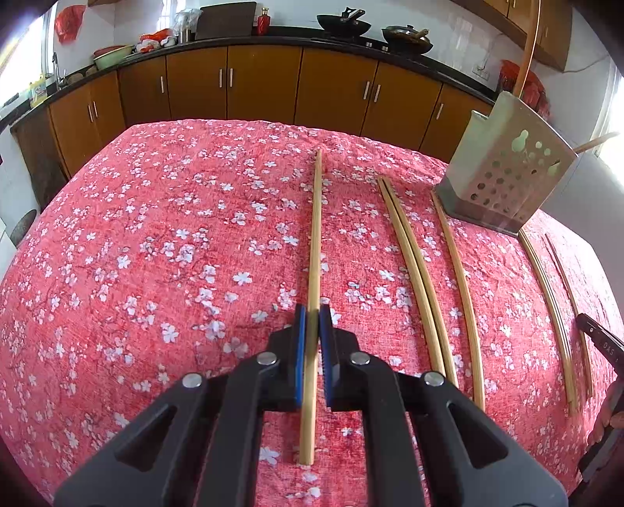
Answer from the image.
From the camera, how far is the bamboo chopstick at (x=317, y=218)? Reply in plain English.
Roughly 0.177 metres.
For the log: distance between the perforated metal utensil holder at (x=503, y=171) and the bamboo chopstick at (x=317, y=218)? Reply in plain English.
Looks like 0.188 metres.
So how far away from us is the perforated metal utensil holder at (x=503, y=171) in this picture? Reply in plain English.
Around 0.165 metres.
